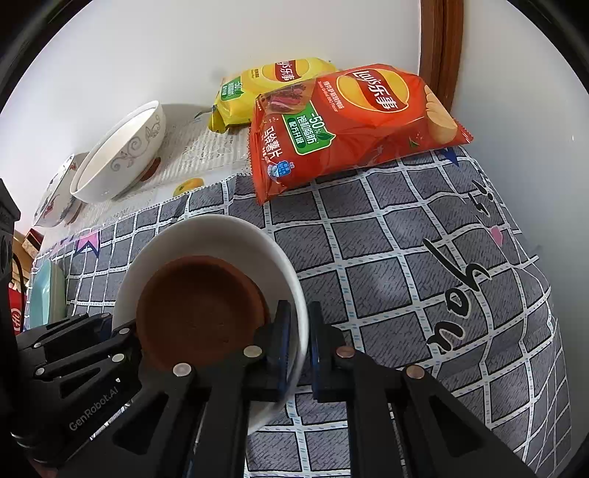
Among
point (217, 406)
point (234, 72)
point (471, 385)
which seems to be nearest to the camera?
point (217, 406)

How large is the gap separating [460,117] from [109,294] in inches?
22.90

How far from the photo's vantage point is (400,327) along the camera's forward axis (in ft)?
0.40

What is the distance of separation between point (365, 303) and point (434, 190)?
4.67 inches

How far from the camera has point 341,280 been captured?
0.476ft

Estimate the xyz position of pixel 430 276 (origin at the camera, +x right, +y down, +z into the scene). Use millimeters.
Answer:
(88, 17, 134)

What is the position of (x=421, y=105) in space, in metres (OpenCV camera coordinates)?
(0.102, -0.121, 0.140)

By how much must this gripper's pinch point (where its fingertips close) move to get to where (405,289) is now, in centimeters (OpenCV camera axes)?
(6.7, -1.1, 0.5)

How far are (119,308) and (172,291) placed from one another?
1.79 inches

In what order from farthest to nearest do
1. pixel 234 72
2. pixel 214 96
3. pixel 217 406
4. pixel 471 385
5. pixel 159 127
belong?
pixel 214 96 → pixel 234 72 → pixel 159 127 → pixel 471 385 → pixel 217 406

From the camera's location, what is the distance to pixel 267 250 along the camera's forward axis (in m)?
0.11

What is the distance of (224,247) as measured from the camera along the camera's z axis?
5.07 inches

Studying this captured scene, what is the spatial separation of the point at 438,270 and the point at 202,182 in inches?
8.73

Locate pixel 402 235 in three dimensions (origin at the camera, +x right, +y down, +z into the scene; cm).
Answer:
(7.6, -1.2, 15.6)

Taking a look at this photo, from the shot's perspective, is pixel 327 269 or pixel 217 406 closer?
pixel 217 406

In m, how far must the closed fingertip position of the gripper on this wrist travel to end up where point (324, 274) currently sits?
0.03

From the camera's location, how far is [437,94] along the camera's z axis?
28.6 centimetres

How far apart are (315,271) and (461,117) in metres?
0.39

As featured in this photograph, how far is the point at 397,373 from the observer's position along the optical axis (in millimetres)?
66

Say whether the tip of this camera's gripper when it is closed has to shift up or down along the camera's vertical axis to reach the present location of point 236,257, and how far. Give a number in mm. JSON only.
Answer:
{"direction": "up", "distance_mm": 32}

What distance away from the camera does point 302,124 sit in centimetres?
15.4

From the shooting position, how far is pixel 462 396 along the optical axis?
0.10m

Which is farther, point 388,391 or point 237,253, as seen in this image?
point 237,253

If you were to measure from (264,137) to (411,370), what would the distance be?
17.4 cm

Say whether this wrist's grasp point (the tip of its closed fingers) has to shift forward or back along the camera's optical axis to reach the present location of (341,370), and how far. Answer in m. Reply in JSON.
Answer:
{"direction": "back", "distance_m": 0.058}

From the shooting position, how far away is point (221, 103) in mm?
214
